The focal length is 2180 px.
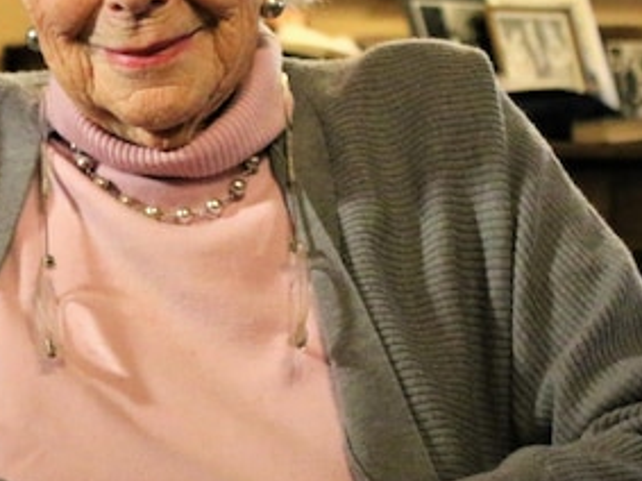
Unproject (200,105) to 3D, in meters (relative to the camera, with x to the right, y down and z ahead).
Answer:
(-0.09, -0.10, 1.63)

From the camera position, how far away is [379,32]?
5.58 m

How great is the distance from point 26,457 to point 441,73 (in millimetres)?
446

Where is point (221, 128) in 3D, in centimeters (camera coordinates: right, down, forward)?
(-8, -8, 164)

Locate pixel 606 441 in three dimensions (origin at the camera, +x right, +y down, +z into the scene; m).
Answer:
(0.19, 0.14, 1.49)

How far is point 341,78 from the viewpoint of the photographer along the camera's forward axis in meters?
1.72

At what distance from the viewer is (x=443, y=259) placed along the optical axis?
5.28ft

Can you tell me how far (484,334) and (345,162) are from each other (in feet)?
0.56

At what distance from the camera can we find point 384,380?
1563 millimetres

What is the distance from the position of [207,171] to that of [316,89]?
13 centimetres

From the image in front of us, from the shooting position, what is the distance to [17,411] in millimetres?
1536

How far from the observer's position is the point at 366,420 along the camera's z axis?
154 cm

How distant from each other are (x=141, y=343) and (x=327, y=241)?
0.53ft

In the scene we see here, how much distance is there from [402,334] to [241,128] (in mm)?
205

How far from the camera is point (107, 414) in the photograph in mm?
1528

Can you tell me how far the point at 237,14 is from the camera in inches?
64.9

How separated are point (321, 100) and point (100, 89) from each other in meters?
0.18

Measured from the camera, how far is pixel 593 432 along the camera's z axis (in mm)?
1524
